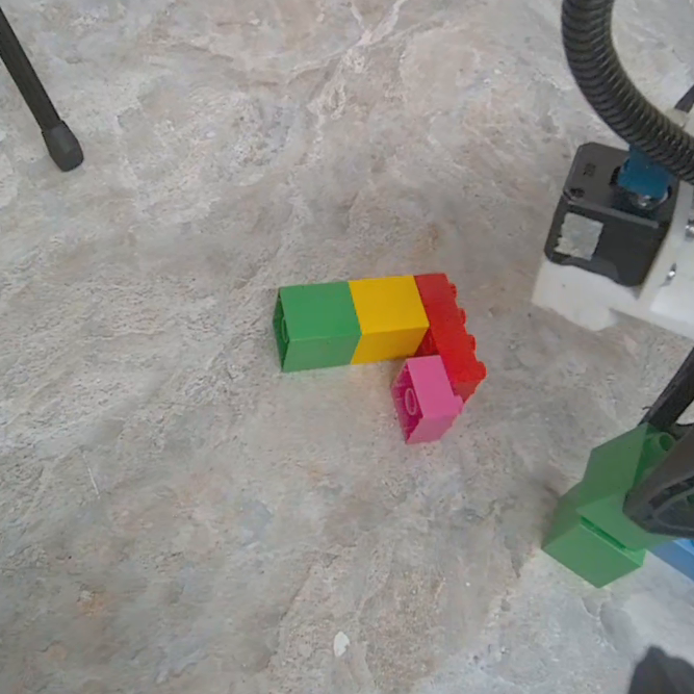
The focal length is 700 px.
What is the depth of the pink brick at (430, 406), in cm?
32.1
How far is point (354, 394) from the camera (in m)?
0.364
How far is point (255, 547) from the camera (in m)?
0.316
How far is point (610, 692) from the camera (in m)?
0.305
